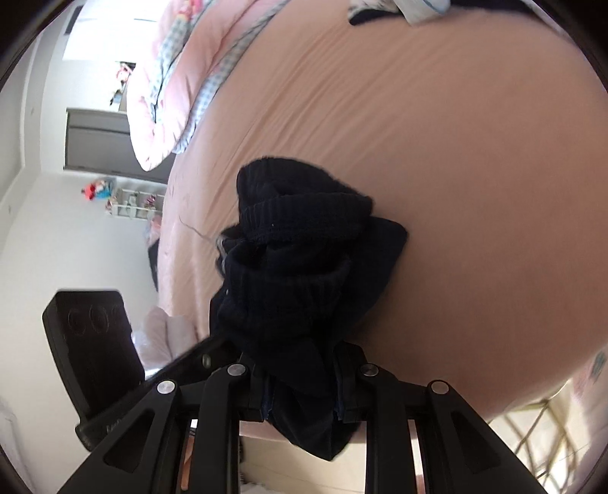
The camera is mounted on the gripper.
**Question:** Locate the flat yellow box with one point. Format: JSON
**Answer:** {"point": null}

**Question:** At which pixel can you see the ribbed navy fabric, and how far away, in m? Format: JSON
**Answer:** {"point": [300, 243], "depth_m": 0.088}

**Question:** Tell me the distance from the viewpoint to the point at x=407, y=127. Report lengths in m. Format: JSON
**Answer:** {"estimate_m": 0.100}

**Question:** the point at x=247, y=325 vs the point at x=175, y=309, which is further away
Format: JSON
**Answer:** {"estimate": "point at x=175, y=309"}

